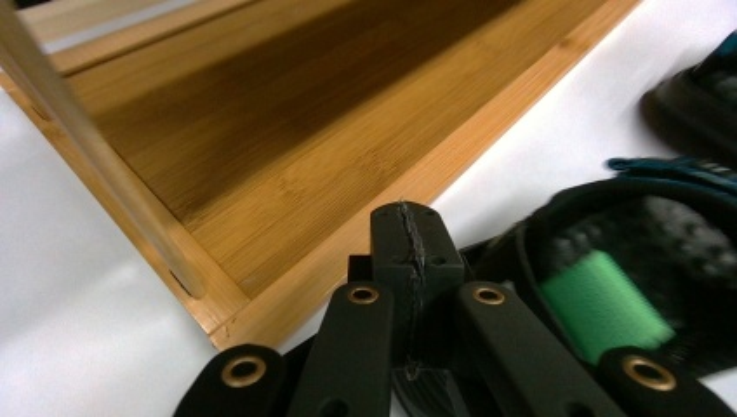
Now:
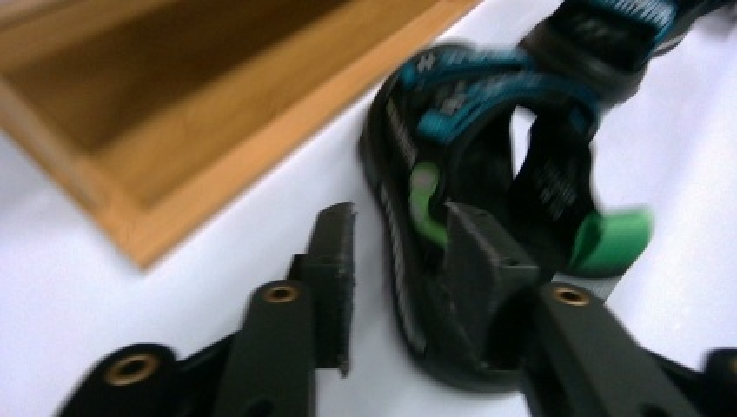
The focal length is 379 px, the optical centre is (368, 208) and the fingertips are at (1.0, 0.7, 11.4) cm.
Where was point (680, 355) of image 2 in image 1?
out of view
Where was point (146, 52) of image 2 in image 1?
[239, 100]
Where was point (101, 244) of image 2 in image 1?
[196, 342]
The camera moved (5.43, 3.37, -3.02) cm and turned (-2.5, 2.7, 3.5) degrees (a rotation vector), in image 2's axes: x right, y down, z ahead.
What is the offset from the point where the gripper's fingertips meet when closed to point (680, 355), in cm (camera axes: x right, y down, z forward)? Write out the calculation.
Same point in image 1: out of view, so can't triangulate
Depth: about 18.1 cm
Right of the camera: about 15.1 cm
Down from the camera: about 7.1 cm
Offset = (right, down, depth) - fingertips = (15.1, 7.1, 18.1) - (1.0, 0.7, 11.4) = (14.1, 6.4, 6.7) cm
If I closed now, would that point be between the fingertips? no
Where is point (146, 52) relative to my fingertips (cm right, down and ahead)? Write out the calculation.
Same point in image 1: (239, 100)
Lens distortion: small
Corrected for the turn = (239, 100) rotated by (2.5, -2.7, -3.5) degrees = (210, 89)
Parallax in x = 210 - 146 = 64 px
Pixels from centre = 210 - 368 = -158 px
Depth = (focal length * move right - pixels from centre * move ahead) / parallax = (379 * 5.43 - (-158) * (-3.02)) / 64 = (2057.97 - 477.16) / 64 = 1580.81 / 64 = 24.7 cm
Right of the camera: about -14.6 cm
Down from the camera: about -10.3 cm
Offset = (right, down, depth) - fingertips = (-14.6, -10.3, 24.7) - (1.0, 0.7, 11.4) = (-15.6, -11.0, 13.3) cm
If I closed now, would that point be between the fingertips? no
